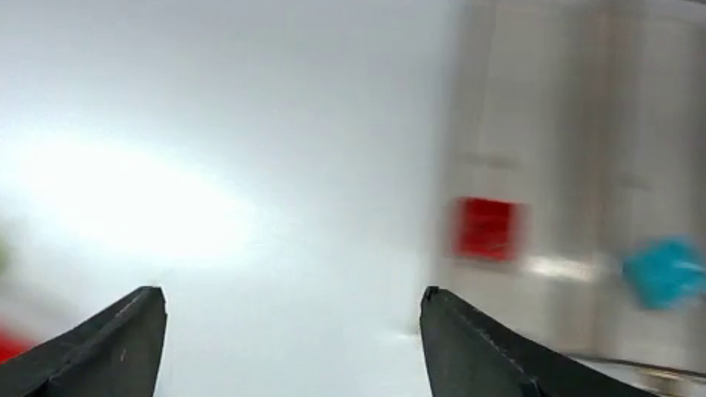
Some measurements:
For the small square red plastic brick located at x=486, y=223, the width is 1.3 inches.
